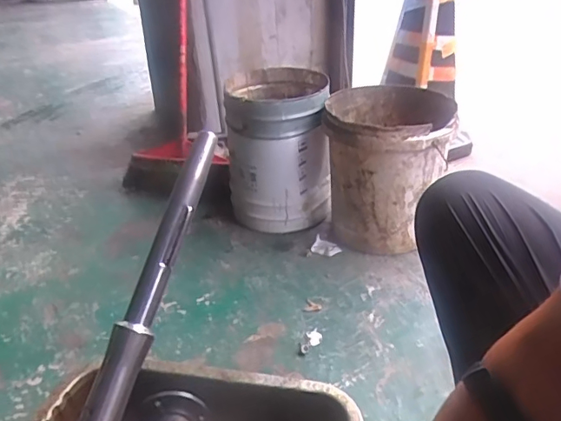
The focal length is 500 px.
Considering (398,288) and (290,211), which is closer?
(398,288)

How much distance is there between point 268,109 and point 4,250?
2.333ft

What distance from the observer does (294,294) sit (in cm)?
105.2

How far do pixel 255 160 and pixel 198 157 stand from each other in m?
0.904

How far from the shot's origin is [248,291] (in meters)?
1.065

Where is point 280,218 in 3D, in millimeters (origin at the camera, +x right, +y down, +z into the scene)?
(-1, 20, 1221)

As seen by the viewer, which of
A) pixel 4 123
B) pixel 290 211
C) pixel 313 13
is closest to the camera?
pixel 290 211

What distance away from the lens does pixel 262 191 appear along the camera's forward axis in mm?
1192

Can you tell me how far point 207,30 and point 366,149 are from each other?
0.768m

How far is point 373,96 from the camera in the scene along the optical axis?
122.9cm

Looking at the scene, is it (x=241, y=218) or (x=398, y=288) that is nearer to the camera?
(x=398, y=288)

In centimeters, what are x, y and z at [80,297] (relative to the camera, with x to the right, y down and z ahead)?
(-41.2, 18.0, 104.4)

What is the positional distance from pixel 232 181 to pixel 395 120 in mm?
445

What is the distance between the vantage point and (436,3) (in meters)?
1.621

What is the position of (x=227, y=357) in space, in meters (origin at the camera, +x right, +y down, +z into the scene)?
(-0.094, 0.260, 0.891)

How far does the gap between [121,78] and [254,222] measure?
1583 millimetres

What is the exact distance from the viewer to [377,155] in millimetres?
1009

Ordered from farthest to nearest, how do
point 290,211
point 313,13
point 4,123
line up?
1. point 4,123
2. point 313,13
3. point 290,211

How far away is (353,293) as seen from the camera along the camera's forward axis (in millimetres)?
1046

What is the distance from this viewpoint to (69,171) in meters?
1.575

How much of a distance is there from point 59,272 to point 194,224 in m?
0.321

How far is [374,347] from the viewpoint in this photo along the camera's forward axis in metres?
0.912

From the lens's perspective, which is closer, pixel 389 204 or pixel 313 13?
pixel 389 204
